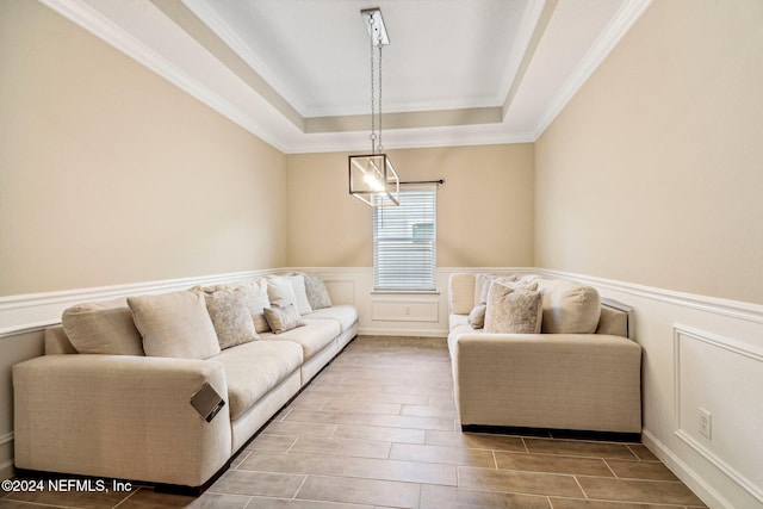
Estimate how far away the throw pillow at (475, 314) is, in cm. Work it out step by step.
Endpoints: (480, 303), (476, 329)
Physical size ≈ 24.7 cm
Size in pixels = √((480 - 476)² + (329 - 303)²) = 26 px
Focal length ≈ 350 px
Depth = focal length × physical size / size in pixels = 350 × 24.7 / 26 = 332.5 cm
